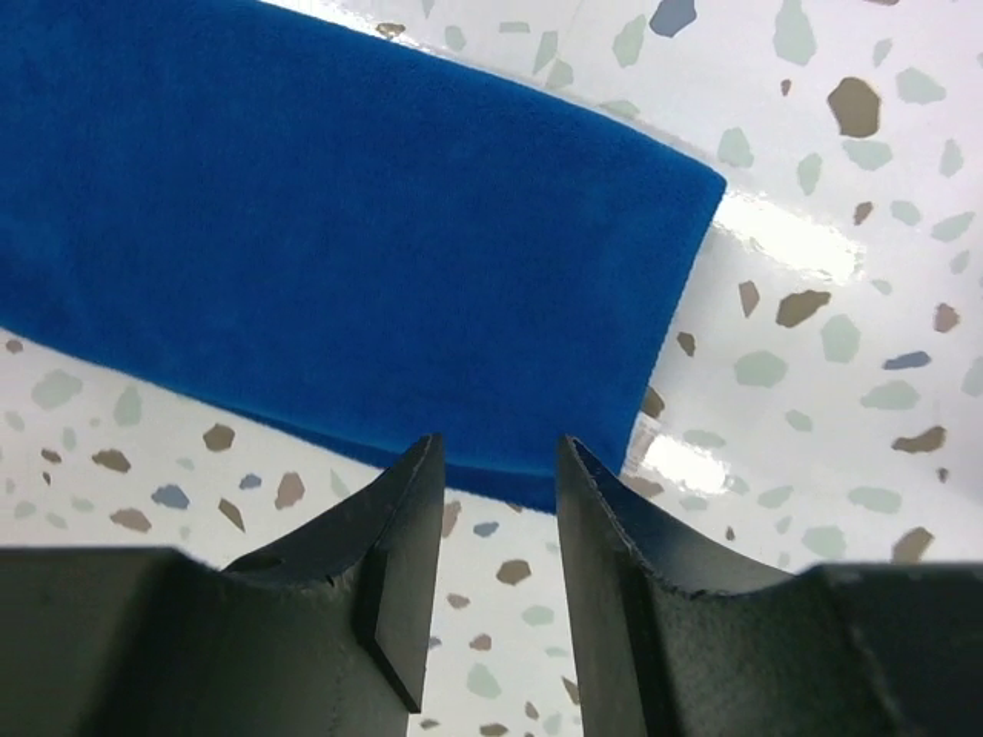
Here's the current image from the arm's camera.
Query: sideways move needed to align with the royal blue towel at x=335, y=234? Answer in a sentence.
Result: I need to move sideways to line up with the royal blue towel at x=335, y=234, and the move is 6.3 cm left.
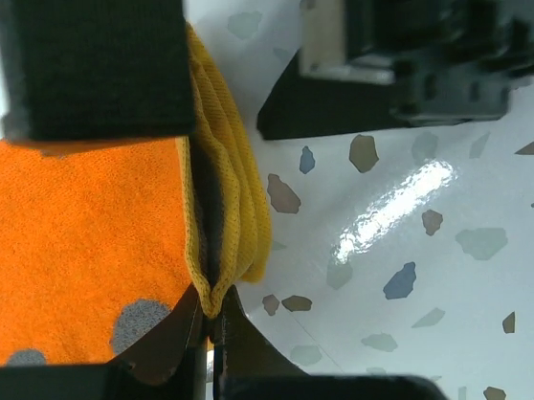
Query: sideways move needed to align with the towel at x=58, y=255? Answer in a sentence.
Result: I need to move sideways to line up with the towel at x=58, y=255, and the move is 7.5 cm left.
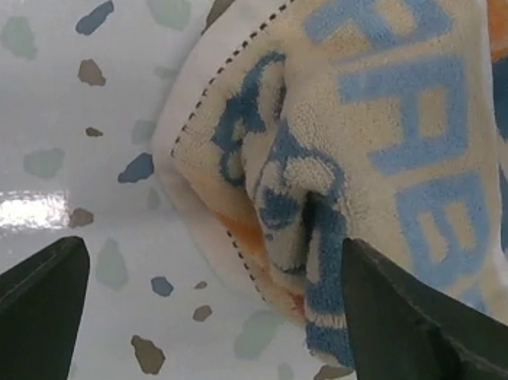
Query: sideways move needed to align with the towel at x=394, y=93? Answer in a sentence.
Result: I need to move sideways to line up with the towel at x=394, y=93, and the move is 5.6 cm right.
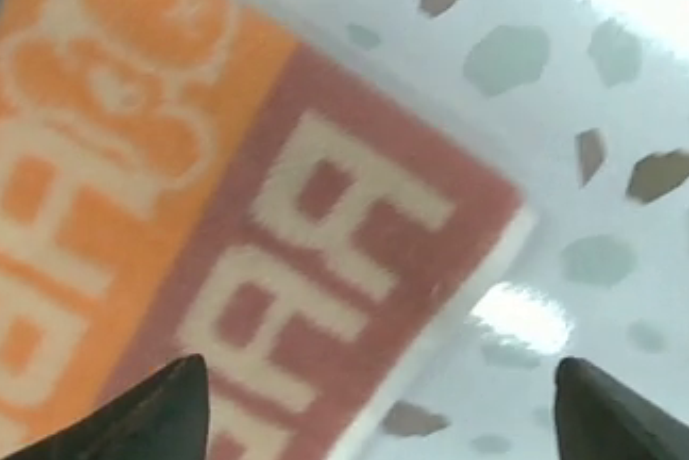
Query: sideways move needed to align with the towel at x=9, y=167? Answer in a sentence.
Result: I need to move sideways to line up with the towel at x=9, y=167, and the move is 9.2 cm left.
